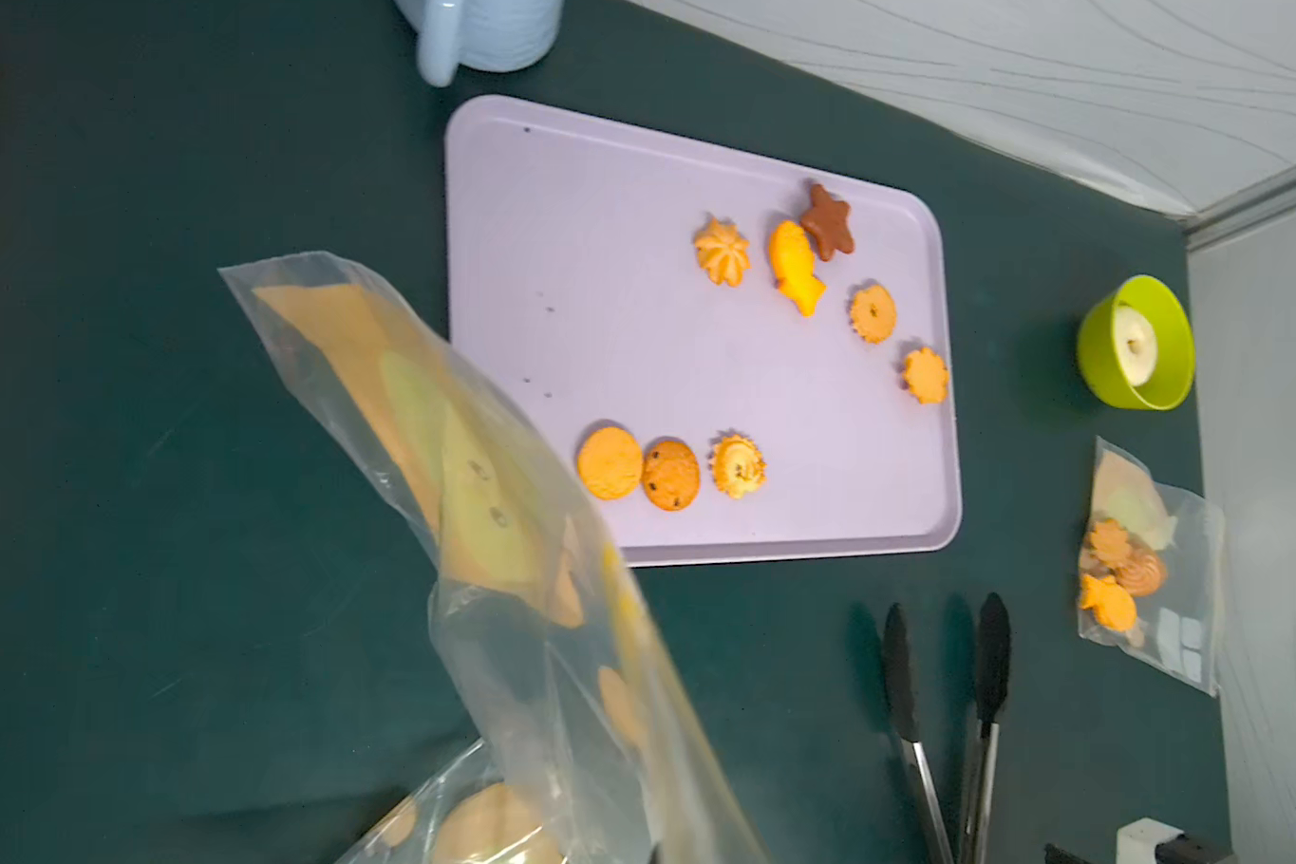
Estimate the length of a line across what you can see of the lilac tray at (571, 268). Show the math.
True size ≈ 27.3 cm
Edge pixels: (695, 139), (712, 562)
Size in the image = √((712 - 695)² + (562 - 139)²) = 423 px
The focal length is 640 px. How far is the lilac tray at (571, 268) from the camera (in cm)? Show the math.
Depth = focal length × true size / size in the image = 640 × 27.3 / 423 = 41.3 cm
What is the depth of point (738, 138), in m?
0.465
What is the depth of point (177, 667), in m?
0.309
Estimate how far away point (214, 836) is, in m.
0.310
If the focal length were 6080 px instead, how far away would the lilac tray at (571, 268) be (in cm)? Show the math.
Depth = focal length × true size / size in the image = 6080 × 27.3 / 423 = 392.4 cm
